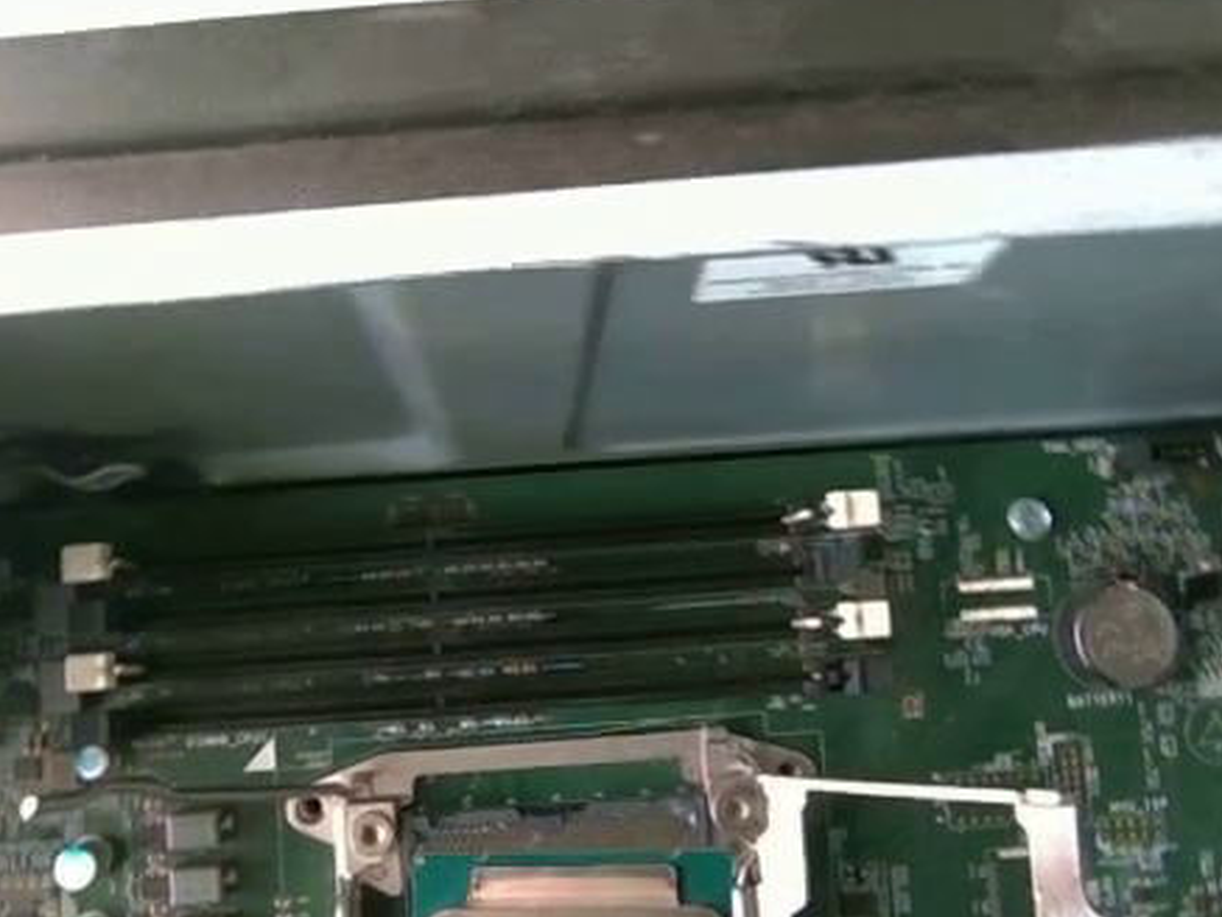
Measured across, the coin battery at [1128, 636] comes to 1 inch.
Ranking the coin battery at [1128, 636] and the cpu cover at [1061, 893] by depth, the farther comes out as the coin battery.
